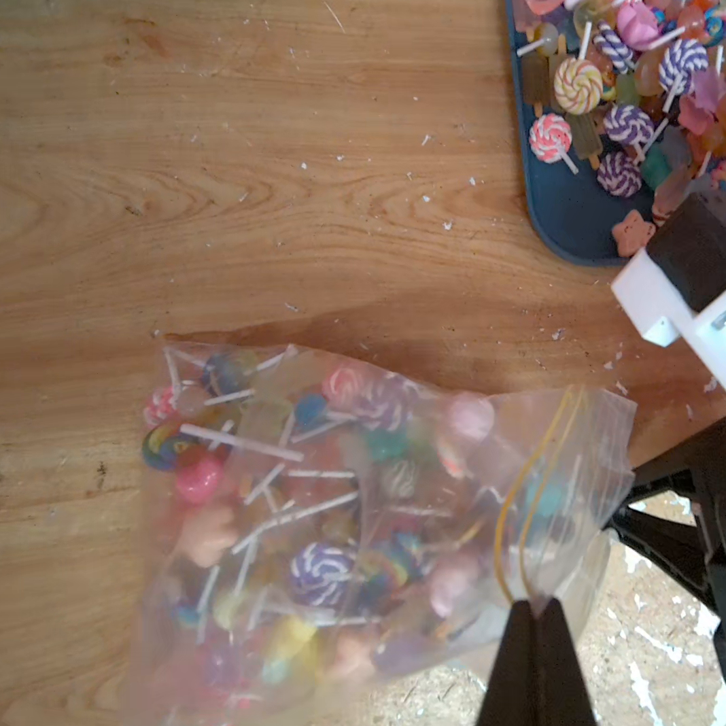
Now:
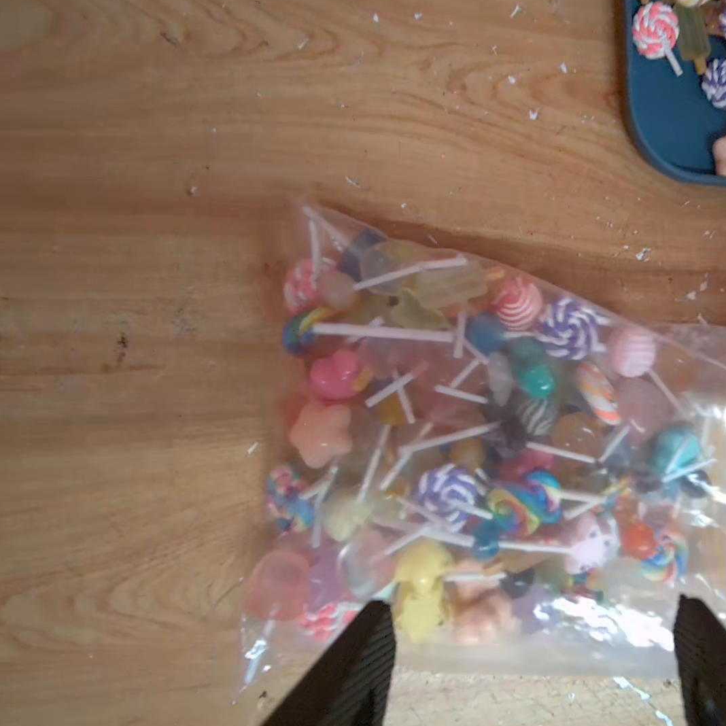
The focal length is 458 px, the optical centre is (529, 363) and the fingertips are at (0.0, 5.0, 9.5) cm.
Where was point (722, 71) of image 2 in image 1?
[615, 163]
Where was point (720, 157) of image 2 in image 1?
[618, 240]
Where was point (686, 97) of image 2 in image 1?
[585, 191]
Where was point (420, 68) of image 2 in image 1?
[344, 202]
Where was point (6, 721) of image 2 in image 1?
out of view
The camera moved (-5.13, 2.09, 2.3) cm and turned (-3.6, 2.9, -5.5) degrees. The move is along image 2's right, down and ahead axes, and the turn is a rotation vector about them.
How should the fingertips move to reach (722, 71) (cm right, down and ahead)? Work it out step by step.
Match in image 1: (615, 163)
Lens distortion: small
Without the rotation = (615, 163) rotated by (3.6, -2.9, 5.5) degrees = (614, 138)
Shift in x = 614 - 722 = -108 px
Pixels from centre = 614 - 529 = 85 px
Depth = (focal length · move right - pixels from centre · move ahead) / shift = (458 · (-5.13) - 85 · 2.3) / (-108) = (-2349.54 - 195.5) / (-108) = -2545.04 / (-108) = 23.6 cm
Right of the camera ≈ 9.9 cm
Down from the camera ≈ -14.2 cm
From the fingertips = (right, down, depth) - fingertips = (9.9, -14.2, 23.6) - (0.0, 5.0, 9.5) = (9.9, -19.2, 14.1) cm
Between the fingers? no
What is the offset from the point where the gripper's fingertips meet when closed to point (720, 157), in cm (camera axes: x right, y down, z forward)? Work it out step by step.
Match in image 1: (618, 240)
Lens distortion: small
Without the rotation = (618, 240) rotated by (3.6, -2.9, 5.5) degrees = (608, 218)
Shift in x = 608 - 720 = -112 px
Pixels from centre = 608 - 529 = 79 px
Depth = (focal length · move right - pixels from centre · move ahead) / shift = (458 · (-5.13) - 79 · 2.3) / (-112) = (-2349.54 - 181.7) / (-112) = -2531.24 / (-112) = 22.6 cm
Right of the camera ≈ 9.4 cm
Down from the camera ≈ -9.5 cm
From the fingertips = (right, down, depth) - fingertips = (9.4, -9.5, 22.6) - (0.0, 5.0, 9.5) = (9.4, -14.5, 13.1) cm
Between the fingers? no
